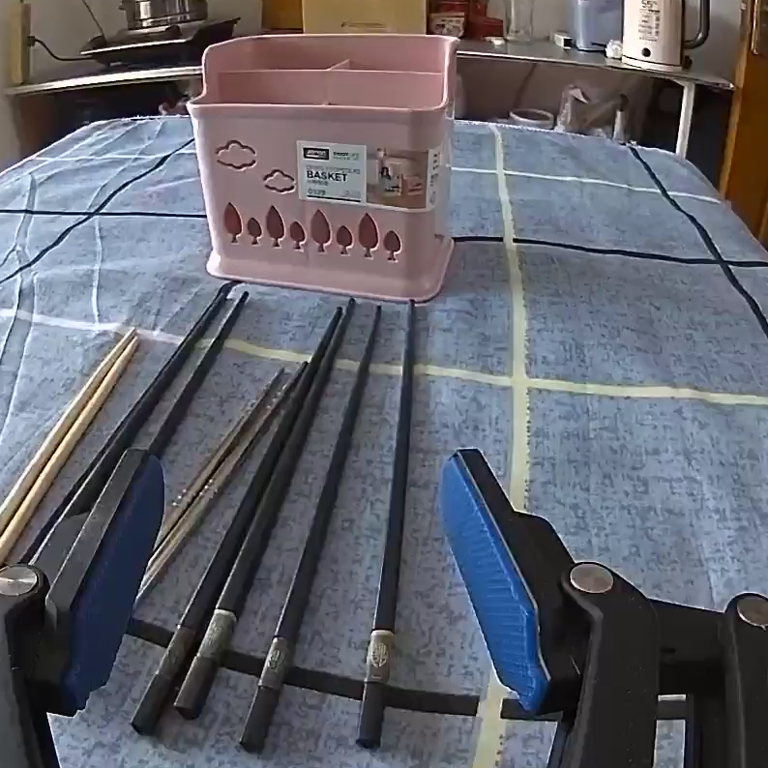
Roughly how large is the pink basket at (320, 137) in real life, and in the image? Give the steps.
Actual span: about 14.3 cm
Edge pixels: (198, 163), (450, 168)
Apparent span = sqrt((450 - 198)^2 + (168 - 163)^2) = 252 px
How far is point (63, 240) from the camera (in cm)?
43.2
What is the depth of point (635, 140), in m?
1.41
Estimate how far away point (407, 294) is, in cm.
33.2
